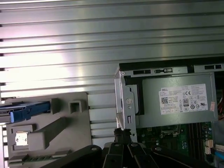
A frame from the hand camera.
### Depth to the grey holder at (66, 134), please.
363 mm

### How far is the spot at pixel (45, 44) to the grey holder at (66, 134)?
250 mm

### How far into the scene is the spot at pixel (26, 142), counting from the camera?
346 mm

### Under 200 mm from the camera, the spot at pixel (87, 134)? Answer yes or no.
No

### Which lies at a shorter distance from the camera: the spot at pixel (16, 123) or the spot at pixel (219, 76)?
The spot at pixel (219, 76)

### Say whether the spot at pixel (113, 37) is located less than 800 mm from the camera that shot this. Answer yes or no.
Yes

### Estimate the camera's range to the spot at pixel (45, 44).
374 mm

